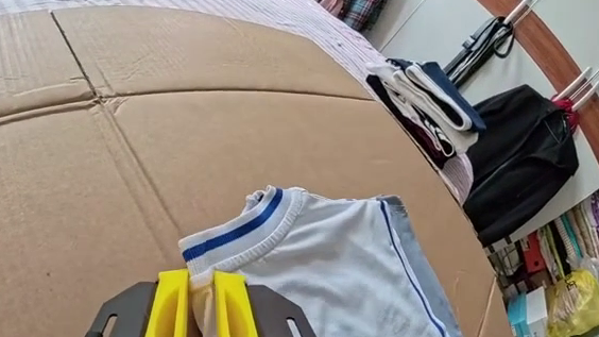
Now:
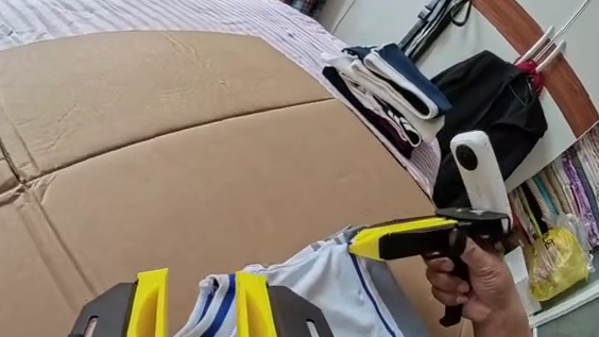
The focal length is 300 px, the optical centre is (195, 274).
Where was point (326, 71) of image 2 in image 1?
[370, 79]
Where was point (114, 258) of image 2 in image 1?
[174, 164]
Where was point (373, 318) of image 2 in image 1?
[401, 270]
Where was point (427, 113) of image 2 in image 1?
[461, 124]
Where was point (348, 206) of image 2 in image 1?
[381, 182]
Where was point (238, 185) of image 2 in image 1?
[285, 139]
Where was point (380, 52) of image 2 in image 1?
[422, 67]
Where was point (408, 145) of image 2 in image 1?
[441, 154]
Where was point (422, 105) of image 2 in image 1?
[457, 117]
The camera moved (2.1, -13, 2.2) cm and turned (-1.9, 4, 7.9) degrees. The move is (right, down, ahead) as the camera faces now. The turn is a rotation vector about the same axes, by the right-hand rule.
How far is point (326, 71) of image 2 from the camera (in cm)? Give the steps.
In image 1: (370, 79)
Lens distortion: too large to triangulate
Estimated depth ≈ 94.3 cm
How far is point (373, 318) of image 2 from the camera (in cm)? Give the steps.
In image 1: (401, 270)
Lens distortion: too large to triangulate
Estimated depth ≈ 41.1 cm
